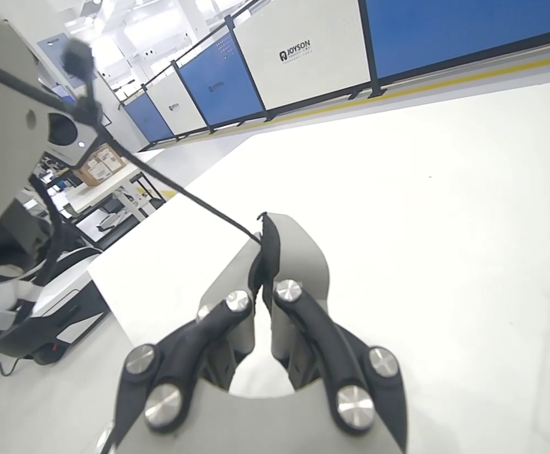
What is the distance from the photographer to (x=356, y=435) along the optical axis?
5.4 centimetres

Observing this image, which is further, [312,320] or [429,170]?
[429,170]

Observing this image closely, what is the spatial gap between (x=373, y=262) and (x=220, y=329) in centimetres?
20.1

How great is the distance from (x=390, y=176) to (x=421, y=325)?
20.1cm

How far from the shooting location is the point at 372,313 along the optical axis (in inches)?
8.03

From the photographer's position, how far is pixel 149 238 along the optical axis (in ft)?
1.61

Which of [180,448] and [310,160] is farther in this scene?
[310,160]

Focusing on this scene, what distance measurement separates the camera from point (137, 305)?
1.166 ft

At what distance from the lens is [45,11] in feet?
8.48

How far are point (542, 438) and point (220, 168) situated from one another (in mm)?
603

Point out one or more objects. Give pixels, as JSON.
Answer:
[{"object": "thin black zip tie", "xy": [203, 204]}]

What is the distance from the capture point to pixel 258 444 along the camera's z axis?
0.173 ft

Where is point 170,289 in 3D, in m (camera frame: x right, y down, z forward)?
(-0.146, 0.089, 0.349)

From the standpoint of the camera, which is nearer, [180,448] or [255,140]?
[180,448]

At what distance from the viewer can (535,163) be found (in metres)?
0.24

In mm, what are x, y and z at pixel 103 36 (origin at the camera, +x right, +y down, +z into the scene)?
(-2596, -2892, 3872)

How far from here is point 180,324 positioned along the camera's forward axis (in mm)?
295
